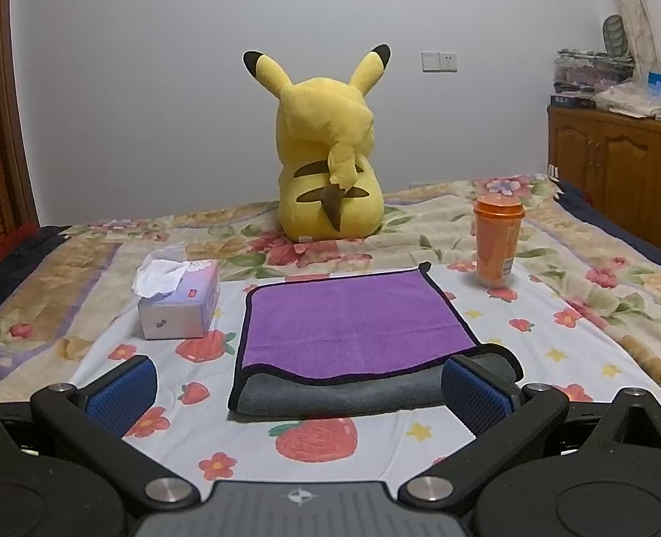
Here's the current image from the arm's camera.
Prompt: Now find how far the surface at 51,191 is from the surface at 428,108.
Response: 1831 millimetres

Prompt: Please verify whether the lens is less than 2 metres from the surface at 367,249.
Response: Yes

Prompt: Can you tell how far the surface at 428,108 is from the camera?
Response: 1894 millimetres

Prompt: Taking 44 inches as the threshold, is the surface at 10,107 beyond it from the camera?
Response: Yes

